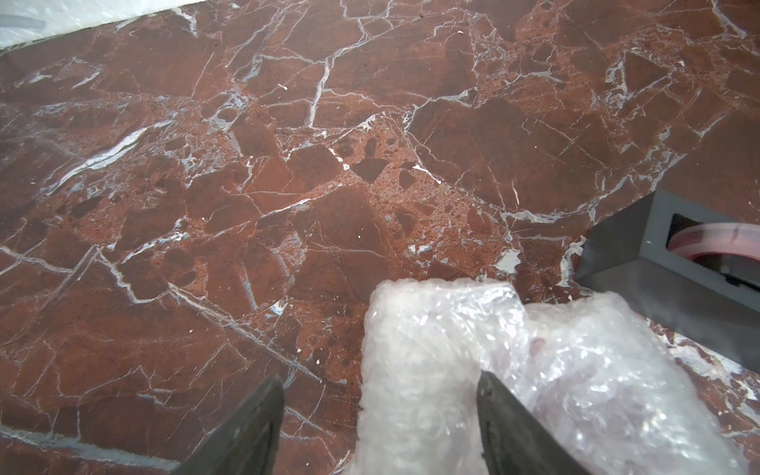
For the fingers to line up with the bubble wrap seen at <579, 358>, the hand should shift 7.2 centimetres right.
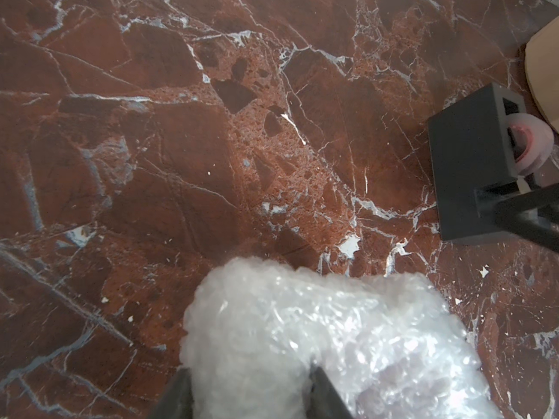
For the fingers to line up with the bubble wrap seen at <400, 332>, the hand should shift 5.3 centimetres right.
